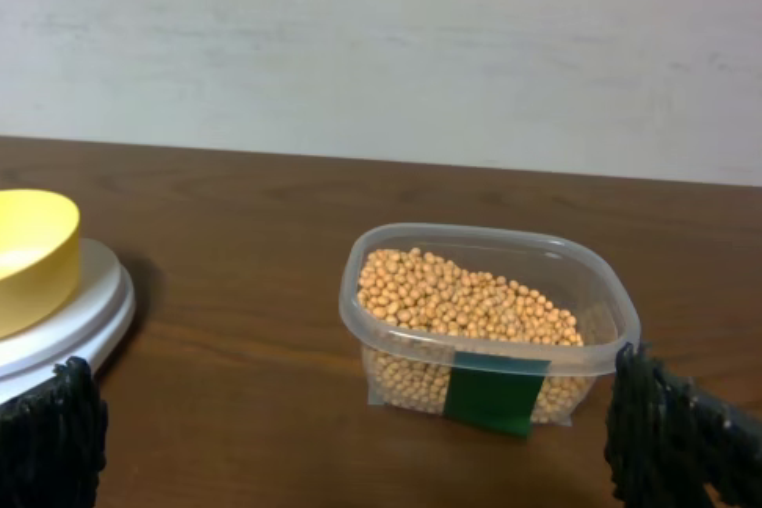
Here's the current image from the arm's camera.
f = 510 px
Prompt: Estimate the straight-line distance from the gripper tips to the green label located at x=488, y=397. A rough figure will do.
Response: Something like 194 mm.

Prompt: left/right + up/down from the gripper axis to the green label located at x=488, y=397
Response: It's 73 mm to the right and 119 mm down in the gripper's frame.

